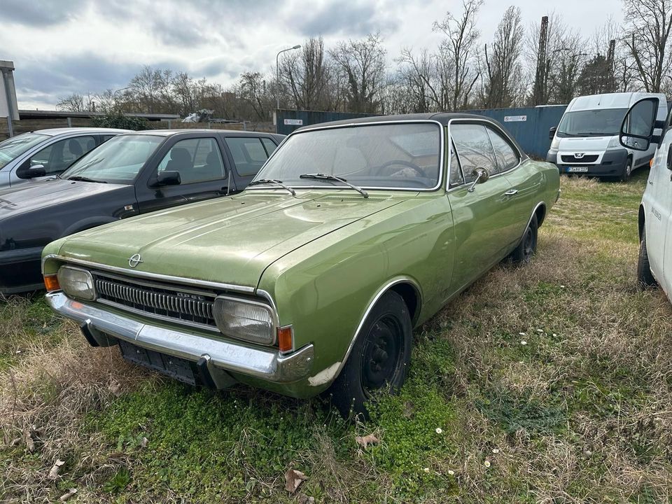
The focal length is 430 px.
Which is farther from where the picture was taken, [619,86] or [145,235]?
[619,86]

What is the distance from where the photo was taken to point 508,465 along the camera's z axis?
2.04 metres

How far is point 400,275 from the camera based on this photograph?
237cm

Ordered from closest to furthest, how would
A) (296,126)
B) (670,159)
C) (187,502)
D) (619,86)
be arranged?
1. (187,502)
2. (670,159)
3. (296,126)
4. (619,86)

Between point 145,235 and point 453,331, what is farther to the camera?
point 453,331

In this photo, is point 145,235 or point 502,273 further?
point 502,273

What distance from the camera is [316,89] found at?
36375 millimetres

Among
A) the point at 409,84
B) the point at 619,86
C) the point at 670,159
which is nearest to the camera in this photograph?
the point at 670,159

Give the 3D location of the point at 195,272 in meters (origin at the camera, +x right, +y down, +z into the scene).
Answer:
(-0.63, 0.09, 1.93)

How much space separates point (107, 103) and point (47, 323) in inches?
1400

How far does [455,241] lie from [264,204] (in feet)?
4.35

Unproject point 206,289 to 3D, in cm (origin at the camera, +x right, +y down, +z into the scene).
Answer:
(-59, 17, 196)

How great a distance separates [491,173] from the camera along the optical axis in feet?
12.3

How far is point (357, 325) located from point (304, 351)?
375 millimetres

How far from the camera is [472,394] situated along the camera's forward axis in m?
2.54

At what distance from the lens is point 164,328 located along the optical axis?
6.99ft

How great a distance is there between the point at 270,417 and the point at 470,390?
3.92 ft

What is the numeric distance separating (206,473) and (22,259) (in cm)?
279

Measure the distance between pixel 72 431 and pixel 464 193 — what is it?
288 centimetres

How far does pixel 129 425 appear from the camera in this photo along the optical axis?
2385 mm

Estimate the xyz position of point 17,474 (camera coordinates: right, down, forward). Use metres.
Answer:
(-1.56, 1.09, 2.10)

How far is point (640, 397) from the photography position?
244cm

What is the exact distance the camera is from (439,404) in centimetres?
243
